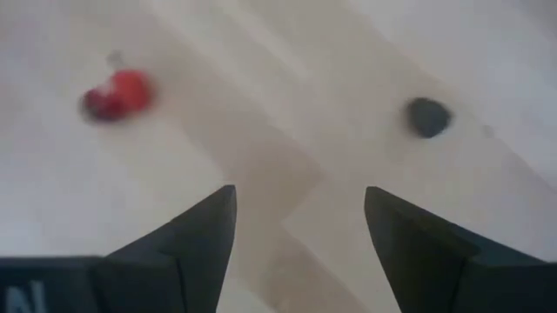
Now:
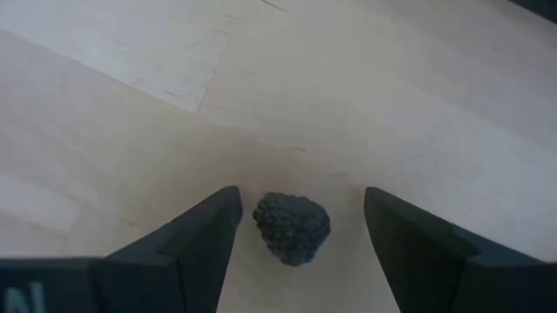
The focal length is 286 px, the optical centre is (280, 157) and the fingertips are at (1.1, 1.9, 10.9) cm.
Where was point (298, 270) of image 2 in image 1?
[423, 146]
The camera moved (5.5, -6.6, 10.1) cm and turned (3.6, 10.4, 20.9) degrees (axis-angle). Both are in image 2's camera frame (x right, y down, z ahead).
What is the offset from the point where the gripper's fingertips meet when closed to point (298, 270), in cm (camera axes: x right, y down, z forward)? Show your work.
In image 1: (423, 146)
Lens distortion: small
Without the rotation = (423, 146) rotated by (-3.6, -10.4, -20.9) degrees = (354, 126)
Disparity in y = 126 - 270 = -144 px
Pixels from centre = 126 - 157 = -31 px
Depth = (focal length * move down - pixels from centre * move ahead) / disparity = (286 * (-6.6) - (-31) * 10.1) / (-144) = (-1887.6 - (-313.1)) / (-144) = -1574.5 / (-144) = 10.9 cm
Right of the camera = (x - centre x) * depth / focal length = (298 - 280) * 10.9 / 286 = 0.7 cm
Down from the camera = (y - centre y) * depth / focal length = (270 - 157) * 10.9 / 286 = 4.3 cm
Offset = (right, down, depth) - fingertips = (0.7, 4.3, 10.9) - (1.1, 1.9, 10.9) = (-0.4, 2.4, 0.0) cm
Would the fingertips close on that exact spot? no
